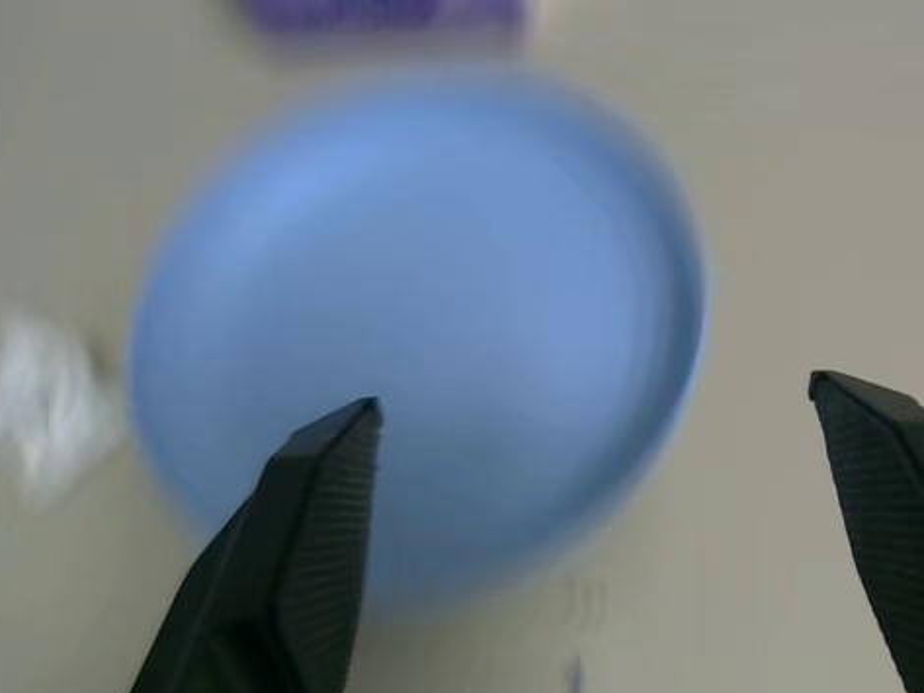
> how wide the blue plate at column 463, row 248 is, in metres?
0.197 m
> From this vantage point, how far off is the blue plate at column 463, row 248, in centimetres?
28.9 cm
